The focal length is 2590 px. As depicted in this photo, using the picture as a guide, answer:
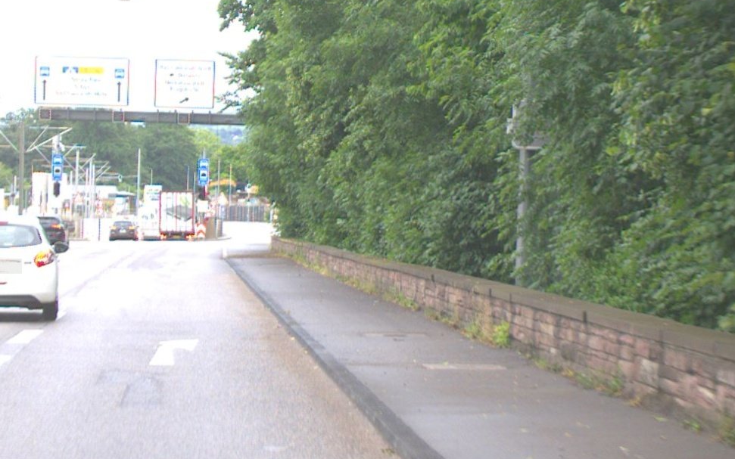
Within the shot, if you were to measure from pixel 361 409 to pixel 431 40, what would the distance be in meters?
21.5

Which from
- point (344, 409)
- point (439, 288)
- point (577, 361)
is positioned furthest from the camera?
point (439, 288)

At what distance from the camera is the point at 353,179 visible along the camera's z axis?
68609mm

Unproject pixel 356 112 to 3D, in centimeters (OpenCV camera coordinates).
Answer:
(-25, -253, 5636)

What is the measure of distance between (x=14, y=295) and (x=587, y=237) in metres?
9.49

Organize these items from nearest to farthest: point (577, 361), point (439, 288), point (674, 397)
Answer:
point (674, 397)
point (577, 361)
point (439, 288)

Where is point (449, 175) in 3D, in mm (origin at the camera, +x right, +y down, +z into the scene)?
(1398, -936, 44778)

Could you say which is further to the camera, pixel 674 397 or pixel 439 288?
pixel 439 288

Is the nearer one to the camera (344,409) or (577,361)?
(344,409)

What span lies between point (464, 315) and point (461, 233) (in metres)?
5.97

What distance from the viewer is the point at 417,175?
156ft

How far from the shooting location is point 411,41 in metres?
41.3

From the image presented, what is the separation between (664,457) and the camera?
1579 centimetres

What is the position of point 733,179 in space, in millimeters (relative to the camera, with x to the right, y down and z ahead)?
(2650, -359, 19005)

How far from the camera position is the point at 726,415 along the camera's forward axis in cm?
1693

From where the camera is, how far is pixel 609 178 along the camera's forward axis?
2708 centimetres

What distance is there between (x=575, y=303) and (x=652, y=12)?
3.63m

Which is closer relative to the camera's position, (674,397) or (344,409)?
(674,397)

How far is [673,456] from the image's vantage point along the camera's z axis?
1582 centimetres

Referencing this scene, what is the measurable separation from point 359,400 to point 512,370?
13.0ft

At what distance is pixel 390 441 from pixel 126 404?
3.72m

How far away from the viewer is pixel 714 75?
19706 millimetres

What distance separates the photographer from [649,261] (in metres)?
23.5
